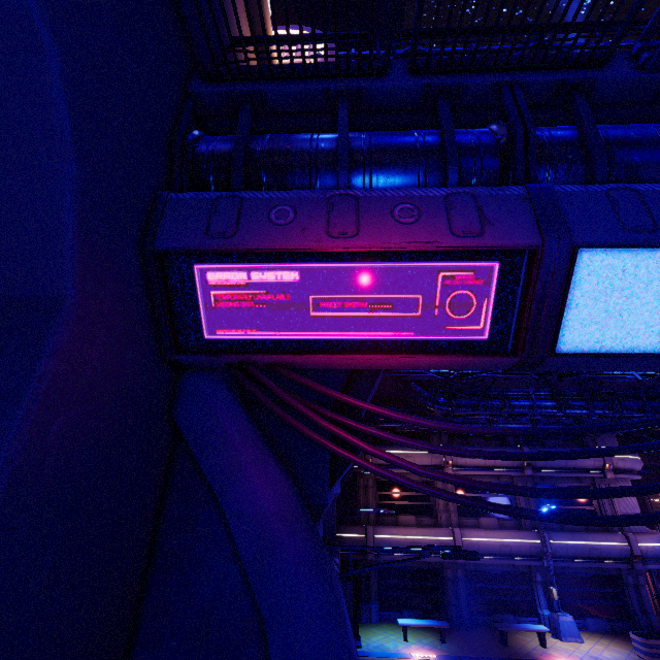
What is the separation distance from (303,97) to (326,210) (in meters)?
2.40

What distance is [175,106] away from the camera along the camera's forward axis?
490cm

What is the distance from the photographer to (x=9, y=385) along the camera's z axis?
2725 mm

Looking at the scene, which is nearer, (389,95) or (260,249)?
(260,249)

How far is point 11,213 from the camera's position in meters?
3.10

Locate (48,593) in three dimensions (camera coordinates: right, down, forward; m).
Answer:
(-2.40, 2.25, 2.82)

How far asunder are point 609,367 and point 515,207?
8.51 ft

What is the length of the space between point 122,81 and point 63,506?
4453 mm

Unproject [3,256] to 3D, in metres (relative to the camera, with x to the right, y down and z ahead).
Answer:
(-3.07, -0.69, 3.10)

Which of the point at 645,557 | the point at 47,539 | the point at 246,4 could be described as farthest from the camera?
the point at 645,557

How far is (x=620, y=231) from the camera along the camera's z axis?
3.85 meters

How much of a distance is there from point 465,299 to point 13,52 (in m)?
5.10

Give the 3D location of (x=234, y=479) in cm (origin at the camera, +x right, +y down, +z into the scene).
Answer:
(-125, 195, 432)

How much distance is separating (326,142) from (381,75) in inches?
54.8

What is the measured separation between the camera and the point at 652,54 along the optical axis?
4.75 meters

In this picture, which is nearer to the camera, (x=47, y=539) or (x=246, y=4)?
(x=47, y=539)

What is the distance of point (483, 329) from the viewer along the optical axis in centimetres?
429

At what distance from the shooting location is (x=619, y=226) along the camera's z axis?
3.89 metres

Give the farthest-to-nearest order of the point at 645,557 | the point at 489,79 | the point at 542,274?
the point at 645,557 → the point at 489,79 → the point at 542,274

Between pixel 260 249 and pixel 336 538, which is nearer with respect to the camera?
pixel 260 249

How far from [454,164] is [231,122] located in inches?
150

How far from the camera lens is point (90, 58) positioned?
10.7 ft

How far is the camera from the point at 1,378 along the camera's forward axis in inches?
108
